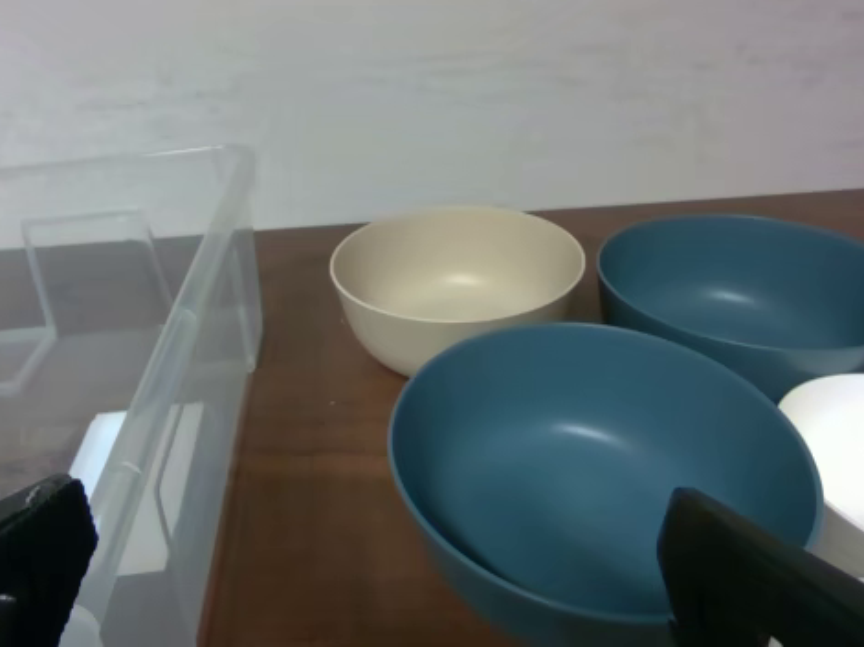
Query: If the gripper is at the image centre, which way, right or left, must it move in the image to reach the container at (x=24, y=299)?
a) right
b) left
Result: b)
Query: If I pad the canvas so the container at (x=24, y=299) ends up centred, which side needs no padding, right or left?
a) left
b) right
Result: b)
